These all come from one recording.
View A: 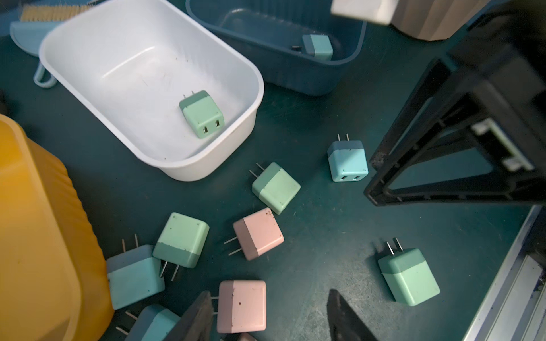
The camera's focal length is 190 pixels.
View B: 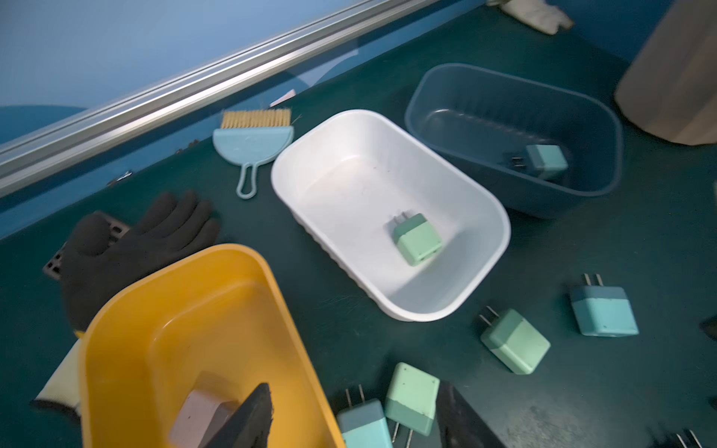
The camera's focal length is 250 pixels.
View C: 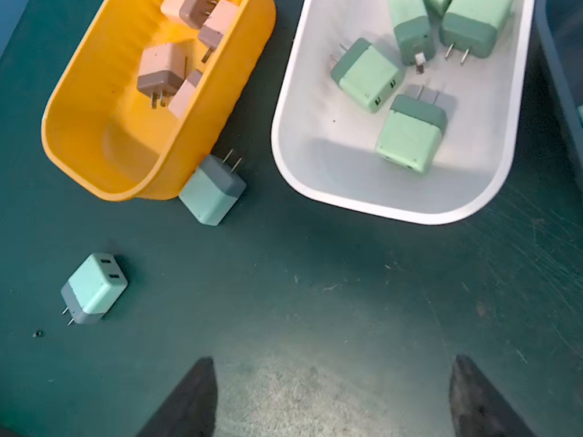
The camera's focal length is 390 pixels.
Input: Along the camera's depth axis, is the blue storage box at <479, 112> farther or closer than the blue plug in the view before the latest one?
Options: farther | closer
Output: farther
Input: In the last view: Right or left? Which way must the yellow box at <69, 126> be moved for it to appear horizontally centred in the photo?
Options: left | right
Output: right
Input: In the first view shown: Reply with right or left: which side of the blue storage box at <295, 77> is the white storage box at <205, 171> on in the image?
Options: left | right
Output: left
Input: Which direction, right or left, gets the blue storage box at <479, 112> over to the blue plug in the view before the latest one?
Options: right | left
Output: right
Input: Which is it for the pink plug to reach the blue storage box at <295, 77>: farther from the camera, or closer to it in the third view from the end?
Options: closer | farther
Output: farther
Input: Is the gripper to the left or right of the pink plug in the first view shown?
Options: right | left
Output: right
